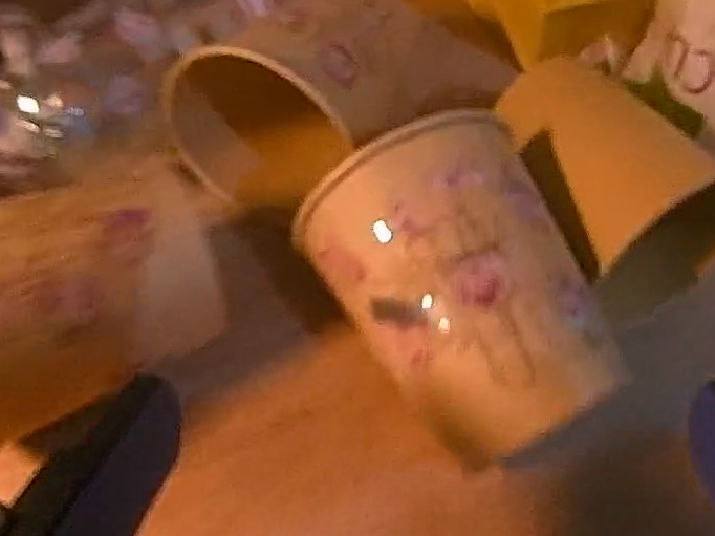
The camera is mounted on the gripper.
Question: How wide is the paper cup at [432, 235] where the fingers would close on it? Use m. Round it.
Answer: 0.06 m or so.

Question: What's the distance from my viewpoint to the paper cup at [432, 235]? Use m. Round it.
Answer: That's 0.16 m.

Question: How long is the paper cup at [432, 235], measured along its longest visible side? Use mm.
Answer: I'd say 84 mm.

